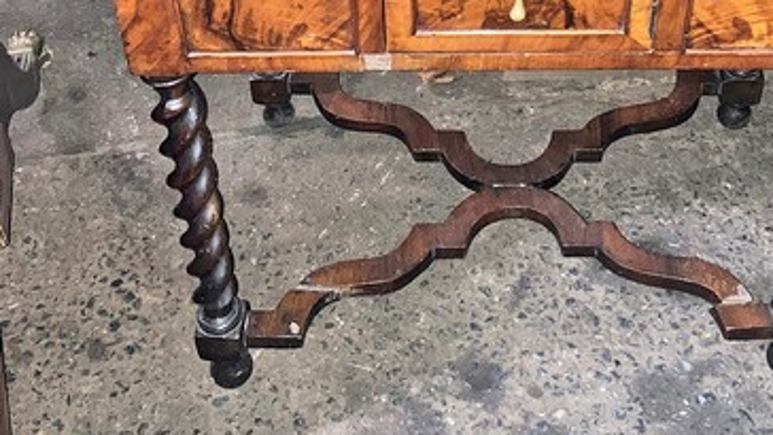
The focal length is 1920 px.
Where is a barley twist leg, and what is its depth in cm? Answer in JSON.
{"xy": [204, 230], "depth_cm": 185.5}
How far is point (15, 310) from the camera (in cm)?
207.2
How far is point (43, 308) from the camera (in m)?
2.074
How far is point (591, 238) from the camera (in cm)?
207.0
